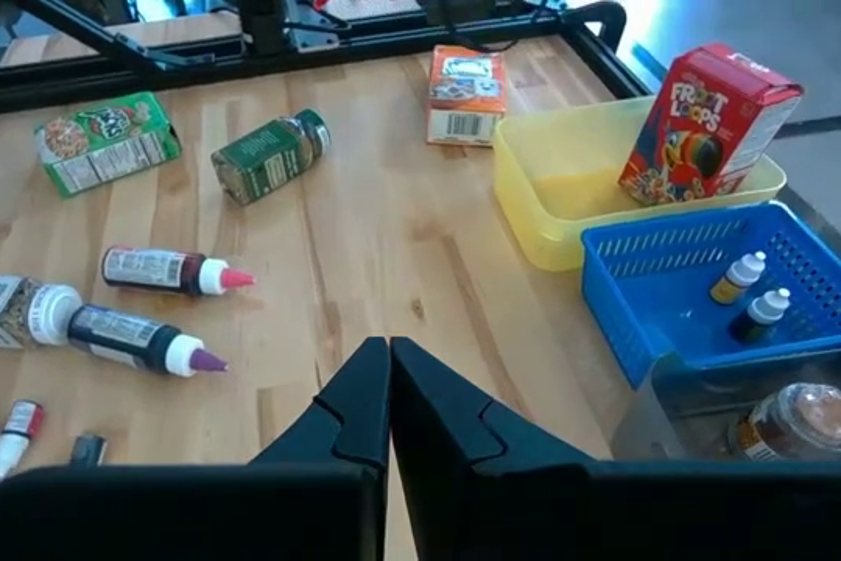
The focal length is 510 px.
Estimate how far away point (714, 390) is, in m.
0.330
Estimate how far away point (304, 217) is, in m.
0.459
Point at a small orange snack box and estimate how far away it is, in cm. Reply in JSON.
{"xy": [468, 102], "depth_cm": 48.2}
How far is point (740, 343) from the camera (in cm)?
35.4
